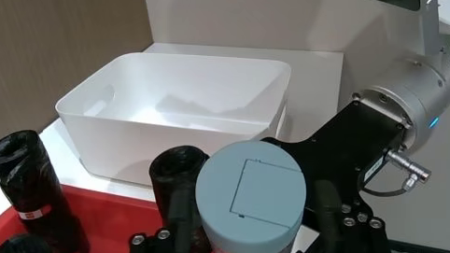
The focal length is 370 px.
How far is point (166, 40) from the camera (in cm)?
94.9
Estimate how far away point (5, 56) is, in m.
0.57
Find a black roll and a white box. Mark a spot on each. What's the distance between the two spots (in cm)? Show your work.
Black roll: pixel (18, 161), depth: about 32.2 cm
White box: pixel (147, 105), depth: about 66.0 cm
Gap across the image: about 4.0 cm
Depth gap = 66.0 - 32.2 = 33.8 cm
Straight-line distance = sqrt(gap across the image^2 + depth gap^2) = sqrt(4.0^2 + 33.8^2) = 34.0 cm
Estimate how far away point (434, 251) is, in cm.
103.1
